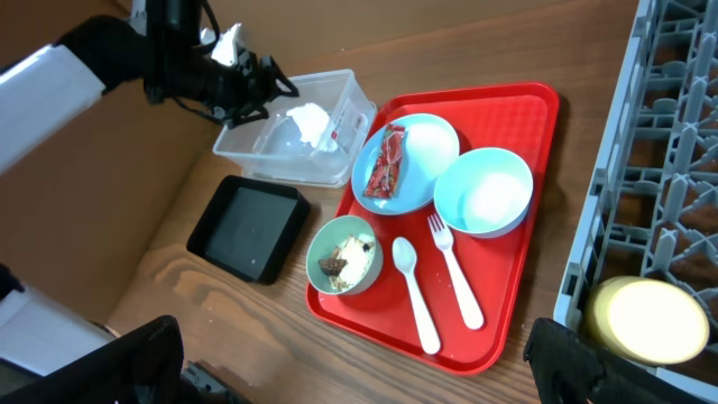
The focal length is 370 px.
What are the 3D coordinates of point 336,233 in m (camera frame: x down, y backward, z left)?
(0.051, -0.568, 0.030)

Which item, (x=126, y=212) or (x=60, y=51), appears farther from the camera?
(x=126, y=212)

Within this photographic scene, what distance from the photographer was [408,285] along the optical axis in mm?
479

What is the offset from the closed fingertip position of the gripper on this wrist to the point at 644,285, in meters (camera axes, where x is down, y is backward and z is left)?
(0.028, -0.175, -0.217)

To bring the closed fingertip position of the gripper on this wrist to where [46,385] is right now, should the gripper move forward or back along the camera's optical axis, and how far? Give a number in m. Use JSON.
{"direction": "back", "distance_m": 0.035}

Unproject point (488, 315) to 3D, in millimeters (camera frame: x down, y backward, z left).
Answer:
(132, -419, -154)

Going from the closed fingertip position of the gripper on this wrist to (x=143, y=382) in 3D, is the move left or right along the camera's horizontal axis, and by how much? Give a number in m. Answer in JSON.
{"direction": "left", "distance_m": 0.046}

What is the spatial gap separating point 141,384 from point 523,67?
0.620 metres

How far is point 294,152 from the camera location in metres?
0.764

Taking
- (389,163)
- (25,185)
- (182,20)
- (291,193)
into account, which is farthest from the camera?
(25,185)

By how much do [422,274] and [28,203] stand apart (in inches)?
31.92

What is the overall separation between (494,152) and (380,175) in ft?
0.611

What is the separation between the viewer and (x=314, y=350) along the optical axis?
20.74 inches

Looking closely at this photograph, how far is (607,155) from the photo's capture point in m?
0.335

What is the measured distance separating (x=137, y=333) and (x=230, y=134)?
0.752 meters

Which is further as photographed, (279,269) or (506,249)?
(279,269)

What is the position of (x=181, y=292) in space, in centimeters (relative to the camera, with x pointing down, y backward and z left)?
(19.2, -76.5, 36.8)

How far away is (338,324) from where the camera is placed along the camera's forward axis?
50.3 centimetres

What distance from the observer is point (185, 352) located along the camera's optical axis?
26.44 inches

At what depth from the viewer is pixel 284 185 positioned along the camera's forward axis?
29.31 inches

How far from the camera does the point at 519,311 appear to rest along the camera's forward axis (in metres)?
0.406

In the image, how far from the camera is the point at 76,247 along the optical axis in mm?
813

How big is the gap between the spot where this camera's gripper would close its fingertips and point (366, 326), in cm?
42.5

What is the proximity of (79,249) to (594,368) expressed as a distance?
1.008 m

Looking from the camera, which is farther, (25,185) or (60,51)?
(25,185)

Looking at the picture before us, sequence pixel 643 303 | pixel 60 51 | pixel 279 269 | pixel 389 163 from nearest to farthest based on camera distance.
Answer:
1. pixel 643 303
2. pixel 60 51
3. pixel 389 163
4. pixel 279 269

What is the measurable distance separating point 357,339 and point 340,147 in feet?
0.999
